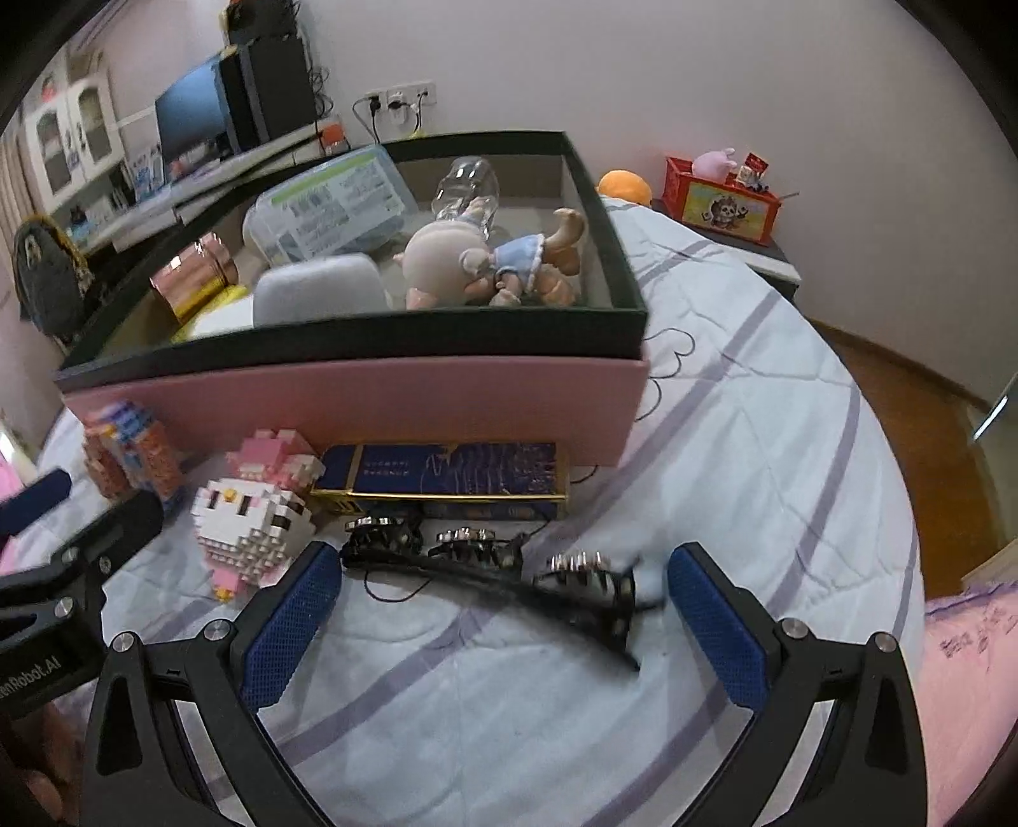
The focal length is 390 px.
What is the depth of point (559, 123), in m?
0.900
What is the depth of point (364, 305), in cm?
10.6
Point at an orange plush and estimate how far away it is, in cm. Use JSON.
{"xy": [623, 185], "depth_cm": 80.3}
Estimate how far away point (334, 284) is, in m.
0.101
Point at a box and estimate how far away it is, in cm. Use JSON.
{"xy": [475, 481], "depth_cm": 10.9}
